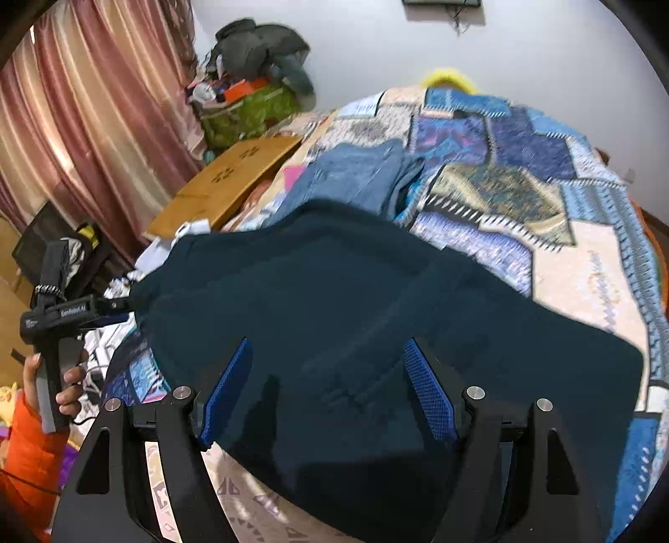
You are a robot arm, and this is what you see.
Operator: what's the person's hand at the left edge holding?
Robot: a black hand-held gripper device
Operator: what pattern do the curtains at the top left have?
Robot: vertical stripes
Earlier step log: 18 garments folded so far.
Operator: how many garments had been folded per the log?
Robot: 18 garments
Operator: How far does the flat cardboard box at (234, 183) lie from the point of view of this shot? Use centimetres.
Robot: The flat cardboard box at (234, 183) sits about 65.3 cm away.
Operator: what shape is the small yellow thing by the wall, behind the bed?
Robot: curved, like an arch
